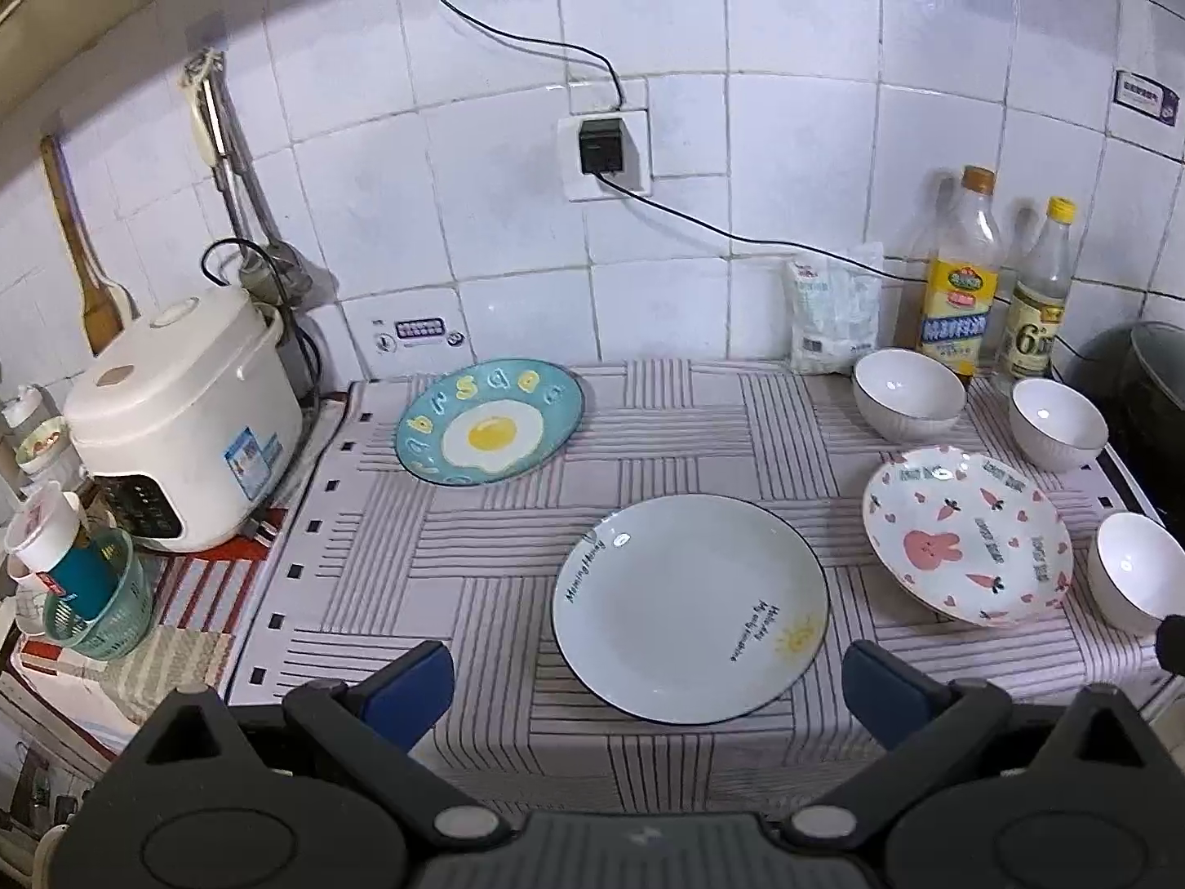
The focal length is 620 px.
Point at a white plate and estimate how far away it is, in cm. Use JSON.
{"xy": [690, 609], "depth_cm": 47.2}
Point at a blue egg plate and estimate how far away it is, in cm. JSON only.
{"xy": [490, 421], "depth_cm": 65.3}
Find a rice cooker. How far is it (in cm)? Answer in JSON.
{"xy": [182, 417], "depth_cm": 45.8}
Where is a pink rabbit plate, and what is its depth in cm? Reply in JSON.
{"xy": [967, 535], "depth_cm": 51.0}
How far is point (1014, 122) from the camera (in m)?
0.48
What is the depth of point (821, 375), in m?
0.69
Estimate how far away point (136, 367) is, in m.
0.48
